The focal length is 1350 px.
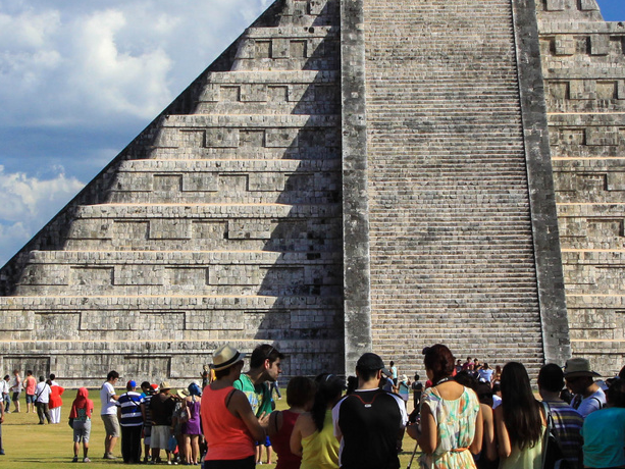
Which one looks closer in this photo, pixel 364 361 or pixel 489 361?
pixel 364 361

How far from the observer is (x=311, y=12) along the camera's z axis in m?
39.0

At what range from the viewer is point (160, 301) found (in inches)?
1288

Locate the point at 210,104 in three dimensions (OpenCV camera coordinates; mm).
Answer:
(-2792, -3553, 36853)

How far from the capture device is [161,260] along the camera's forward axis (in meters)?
33.6

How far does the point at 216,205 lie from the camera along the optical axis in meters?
34.7

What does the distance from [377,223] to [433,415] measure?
83.1 feet

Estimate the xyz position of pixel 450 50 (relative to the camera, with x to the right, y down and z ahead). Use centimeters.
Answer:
(373, -499, 3682)

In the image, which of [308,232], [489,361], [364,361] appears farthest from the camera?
[308,232]

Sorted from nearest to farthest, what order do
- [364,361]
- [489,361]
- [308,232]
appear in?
[364,361], [489,361], [308,232]

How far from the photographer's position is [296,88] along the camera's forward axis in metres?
37.1

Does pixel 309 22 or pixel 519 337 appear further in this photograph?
pixel 309 22

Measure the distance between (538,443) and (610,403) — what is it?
0.48 metres

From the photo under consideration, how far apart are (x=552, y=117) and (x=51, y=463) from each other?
2081cm

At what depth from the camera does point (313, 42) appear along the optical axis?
1506 inches

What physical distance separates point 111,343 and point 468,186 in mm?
9460

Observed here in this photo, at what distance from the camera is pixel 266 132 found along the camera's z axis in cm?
3616

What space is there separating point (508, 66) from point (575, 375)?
2881cm

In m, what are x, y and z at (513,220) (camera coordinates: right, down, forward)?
(4.77, -0.33, 32.19)

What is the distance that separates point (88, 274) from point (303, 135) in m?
7.00

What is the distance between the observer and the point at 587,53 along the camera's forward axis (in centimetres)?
3749

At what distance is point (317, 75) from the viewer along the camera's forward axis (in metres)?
37.3
